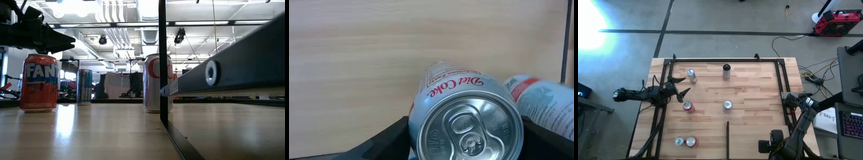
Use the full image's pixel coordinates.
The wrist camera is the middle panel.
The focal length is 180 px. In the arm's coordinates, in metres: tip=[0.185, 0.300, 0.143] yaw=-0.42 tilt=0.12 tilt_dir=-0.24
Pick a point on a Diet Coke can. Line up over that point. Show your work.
Diet Coke can: at (463, 135)
Spot straight below the gripper: (465, 126)
Error right in the picture ≈ -0.006 m
Error up in the picture ≈ 0.008 m, after correcting for the viewing angle (in raw pixels, the point is below the landing spot)
Picture right, in the arm's axes = (cos(yaw), sin(yaw)) = (cos(-0.42), sin(-0.42)) = (0.913, -0.408)
Picture up, in the arm's axes = (-sin(yaw), cos(yaw)) = (0.408, 0.913)
Move = error right × picture right + error up × picture up = -0.006 × (0.913, -0.408) + 0.008 × (0.408, 0.913) = (-0.002, 0.010) m
New position = tip + move = (0.185, 0.300) + (-0.002, 0.010) = (0.183, 0.310) m
Distance to move = √((-0.002)² + 0.010²) = 0.010 m
Lined up before moving (within 0.02 m)? 0.010 < 0.02, so yes
